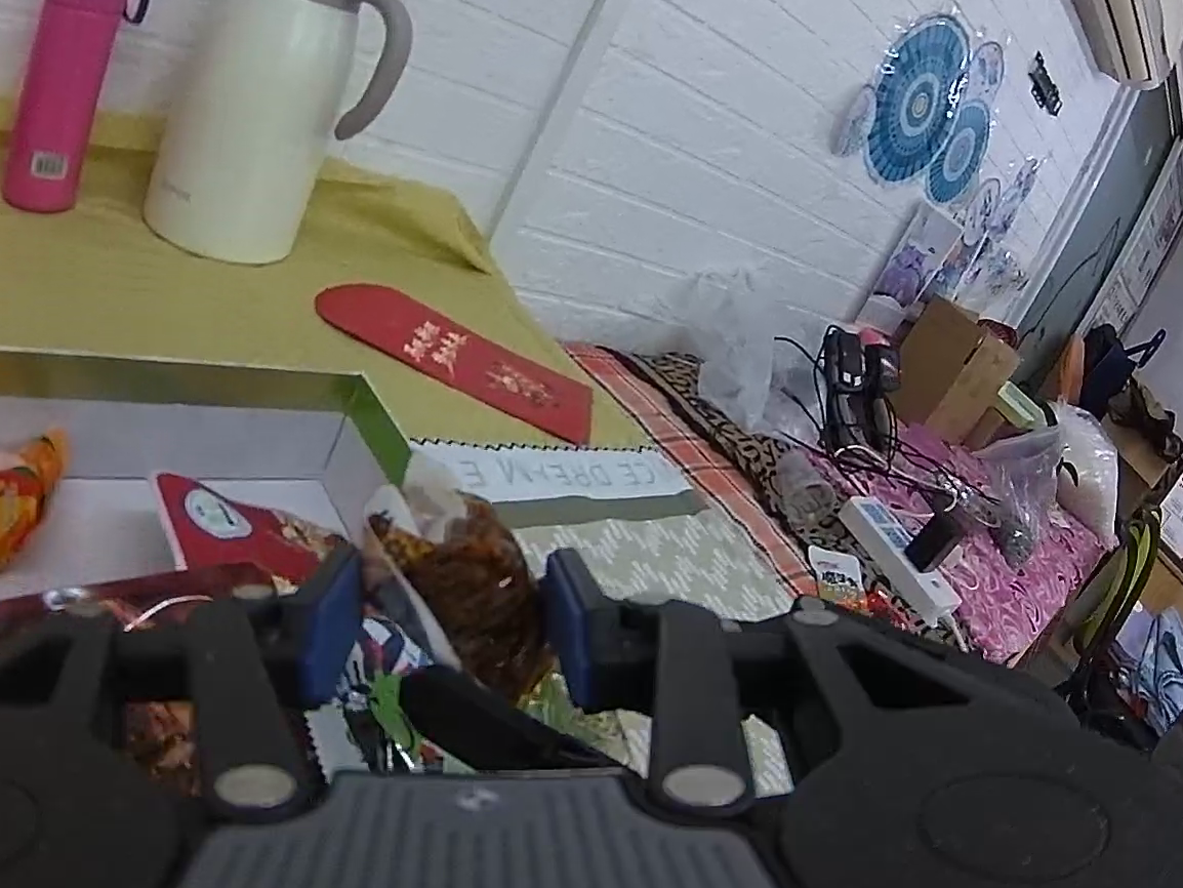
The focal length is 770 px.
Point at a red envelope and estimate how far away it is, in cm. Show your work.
Pixel: (460, 359)
Edges: (325, 289), (591, 422)
Apparent size = sqrt((591 - 325)**2 + (422 - 289)**2) = 297 px
Actual size ~ 23.4 cm
Distance from the camera = focal length * actual size / apparent size = 770 * 23.4 / 297 = 60.7 cm
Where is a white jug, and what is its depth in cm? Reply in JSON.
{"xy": [255, 108], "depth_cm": 51.8}
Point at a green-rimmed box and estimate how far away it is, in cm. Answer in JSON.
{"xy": [50, 381], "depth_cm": 27.9}
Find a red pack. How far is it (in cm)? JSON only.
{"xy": [235, 518], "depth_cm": 28.7}
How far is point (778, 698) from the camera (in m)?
0.092
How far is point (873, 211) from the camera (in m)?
1.183
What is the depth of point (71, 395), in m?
0.288
